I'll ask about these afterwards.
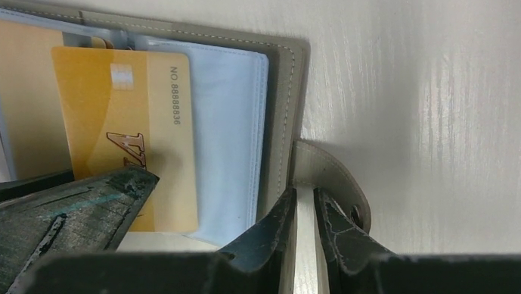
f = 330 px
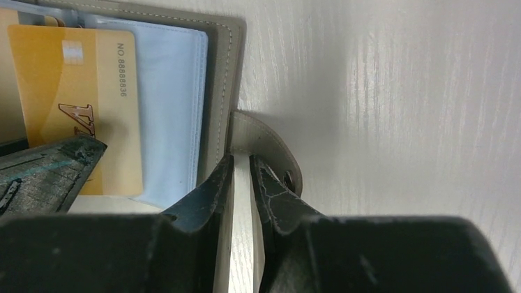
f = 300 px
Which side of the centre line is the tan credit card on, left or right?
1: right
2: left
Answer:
2
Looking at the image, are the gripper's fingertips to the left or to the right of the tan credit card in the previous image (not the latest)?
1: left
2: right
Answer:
2
